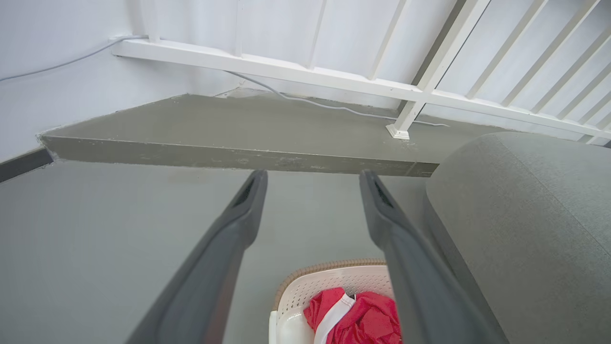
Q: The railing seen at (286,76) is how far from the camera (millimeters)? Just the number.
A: 605
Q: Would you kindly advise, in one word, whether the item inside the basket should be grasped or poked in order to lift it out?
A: Grasped
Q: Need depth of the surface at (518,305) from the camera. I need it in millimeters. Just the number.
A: 367
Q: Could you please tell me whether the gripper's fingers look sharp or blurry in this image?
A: The gripper's fingers look blurry, as they are out of focus.
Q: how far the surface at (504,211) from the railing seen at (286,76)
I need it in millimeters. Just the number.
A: 553
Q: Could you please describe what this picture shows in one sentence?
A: Two gripper fingers extend over a grey floor towards a pale basket holding red and white fabric, with a grey rounded object on the right and a white railing along a raised ledge behind.
